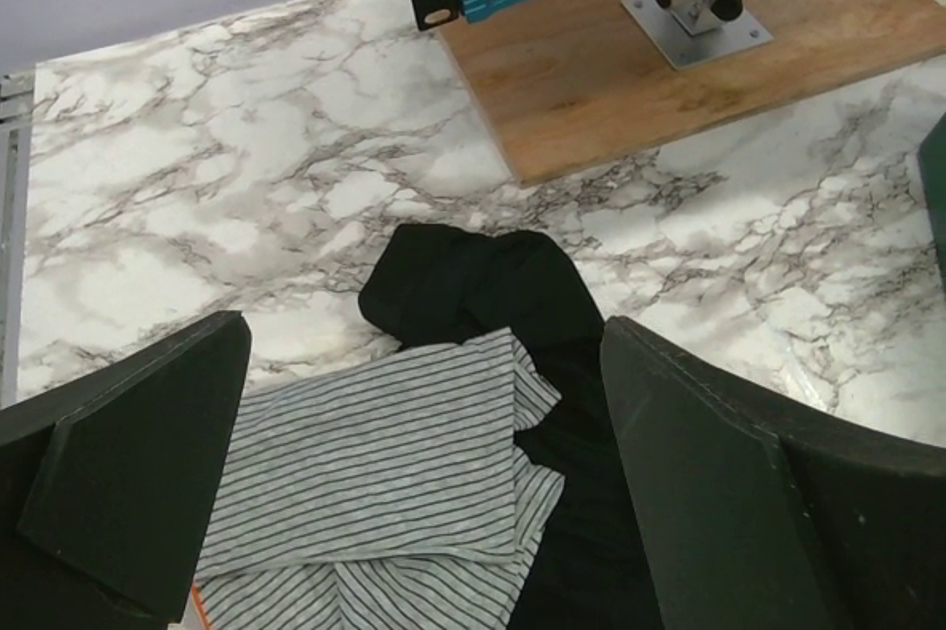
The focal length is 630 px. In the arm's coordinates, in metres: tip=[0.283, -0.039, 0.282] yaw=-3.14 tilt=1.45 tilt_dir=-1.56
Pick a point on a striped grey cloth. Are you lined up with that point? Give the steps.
Striped grey cloth: pixel (382, 502)
Spot straight below the gripper: (445, 518)
Offset right in the picture ≈ -0.035 m
Offset up in the picture ≈ 0.009 m
Picture right, in the arm's axes = (cos(yaw), sin(yaw)) = (cos(-3.14), sin(-3.14)) = (-1.000, -0.002)
Picture up, in the arm's axes = (-sin(yaw), cos(yaw)) = (0.002, -1.000)
Move = offset right · picture right + offset up · picture up = -0.035 · (-1.000, -0.002) + 0.009 · (0.002, -1.000) = (0.035, -0.009) m
Target = tip + move = (0.283, -0.039) + (0.035, -0.009) = (0.318, -0.048) m
Distance to move = √(0.035² + (-0.009)²) = 0.036 m
Lined up (within 0.02 m)? 0.036 ≥ 0.02, so no
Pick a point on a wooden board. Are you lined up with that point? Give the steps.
Wooden board: pixel (574, 90)
Spot straight below the gripper: (445, 518)
Offset right in the picture ≈ 0.113 m
Offset up in the picture ≈ 0.344 m
Picture right, in the arm's axes = (cos(yaw), sin(yaw)) = (cos(-3.14), sin(-3.14)) = (-1.000, -0.002)
Picture up, in the arm's axes = (-sin(yaw), cos(yaw)) = (0.002, -1.000)
Move = offset right · picture right + offset up · picture up = 0.113 · (-1.000, -0.002) + 0.344 · (0.002, -1.000) = (-0.112, -0.344) m
Target = tip + move = (0.283, -0.039) + (-0.112, -0.344) = (0.171, -0.383) m
Distance to move = √((-0.112)² + (-0.344)²) = 0.362 m
Lined up (within 0.02 m)? 0.362 ≥ 0.02, so no
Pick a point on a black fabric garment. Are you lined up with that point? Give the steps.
Black fabric garment: pixel (446, 285)
Spot straight below the gripper: (445, 518)
Offset right in the picture ≈ 0.002 m
Offset up in the picture ≈ 0.148 m
Picture right, in the arm's axes = (cos(yaw), sin(yaw)) = (cos(-3.14), sin(-3.14)) = (-1.000, -0.002)
Picture up, in the arm's axes = (-sin(yaw), cos(yaw)) = (0.002, -1.000)
Move = offset right · picture right + offset up · picture up = 0.002 · (-1.000, -0.002) + 0.148 · (0.002, -1.000) = (-0.002, -0.148) m
Target = tip + move = (0.283, -0.039) + (-0.002, -0.148) = (0.281, -0.187) m
Distance to move = √((-0.002)² + (-0.148)²) = 0.148 m
Lined up (within 0.02 m)? 0.148 ≥ 0.02, so no
